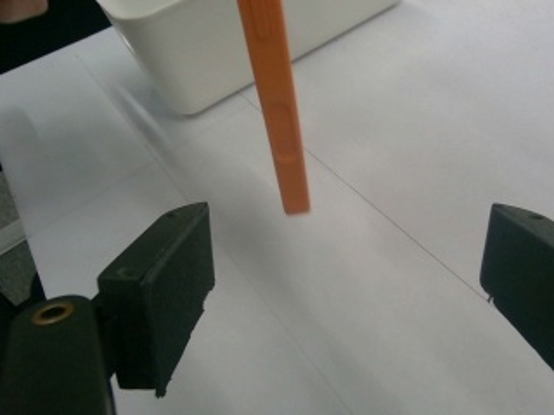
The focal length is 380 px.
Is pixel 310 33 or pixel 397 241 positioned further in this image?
pixel 310 33

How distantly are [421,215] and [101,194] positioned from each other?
0.24 meters

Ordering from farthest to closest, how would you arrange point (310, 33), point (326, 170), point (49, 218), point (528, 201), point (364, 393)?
point (310, 33), point (49, 218), point (326, 170), point (528, 201), point (364, 393)

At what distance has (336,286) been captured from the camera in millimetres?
217

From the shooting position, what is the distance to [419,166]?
253 millimetres

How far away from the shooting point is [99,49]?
17.15 inches

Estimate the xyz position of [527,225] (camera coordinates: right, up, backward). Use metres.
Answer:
(0.057, -0.004, -0.080)

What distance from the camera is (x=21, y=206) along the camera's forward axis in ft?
1.02

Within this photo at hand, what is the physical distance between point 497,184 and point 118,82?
0.36 meters

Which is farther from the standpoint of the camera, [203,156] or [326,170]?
[203,156]

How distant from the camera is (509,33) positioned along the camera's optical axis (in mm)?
315

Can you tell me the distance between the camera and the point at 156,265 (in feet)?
0.24

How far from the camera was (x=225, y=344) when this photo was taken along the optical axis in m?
0.21

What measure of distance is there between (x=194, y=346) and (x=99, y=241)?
112mm

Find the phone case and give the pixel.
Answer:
(281, 104)

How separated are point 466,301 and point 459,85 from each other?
0.603 feet

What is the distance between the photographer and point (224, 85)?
0.32 meters

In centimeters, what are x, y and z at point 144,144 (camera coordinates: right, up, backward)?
(-11.0, 5.3, -32.6)
